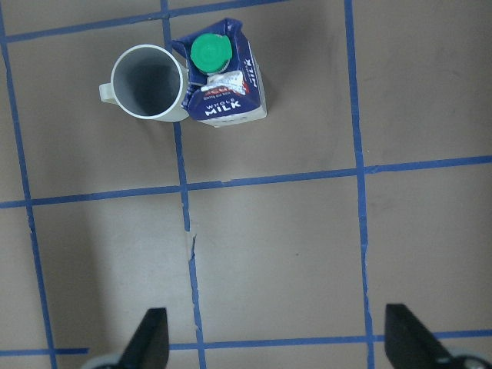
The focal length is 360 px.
1. sideways move needed to align with the cup at x=147, y=86? Roughly is fine.
left 15 centimetres
2. wrist cam: the cup at x=147, y=86 above or below the jaws' center line, how far
Roughly is fine.
up 15 centimetres
3. Along the gripper's forward direction, how far do the fingertips have left to the cup at x=147, y=86? Roughly is fine.
34 centimetres
